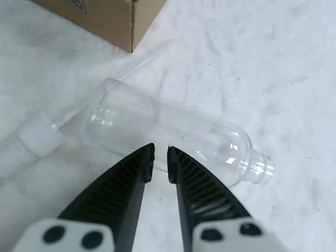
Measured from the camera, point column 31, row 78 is 6.4 inches away.
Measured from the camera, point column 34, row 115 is 6.2 inches away.
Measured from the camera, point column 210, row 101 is 7.3 inches away.
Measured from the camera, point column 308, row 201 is 7.0 inches away.
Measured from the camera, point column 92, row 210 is 3.5 inches away.
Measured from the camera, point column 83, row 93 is 6.6 inches away.
